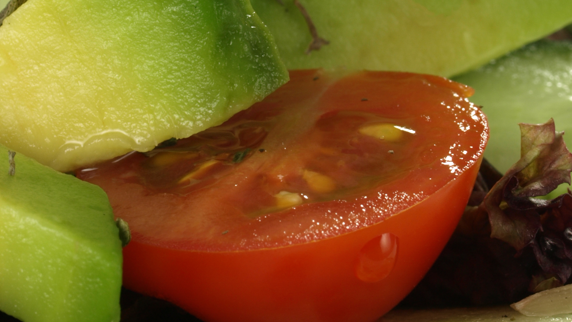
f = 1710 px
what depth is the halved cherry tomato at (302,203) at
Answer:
12.4 centimetres
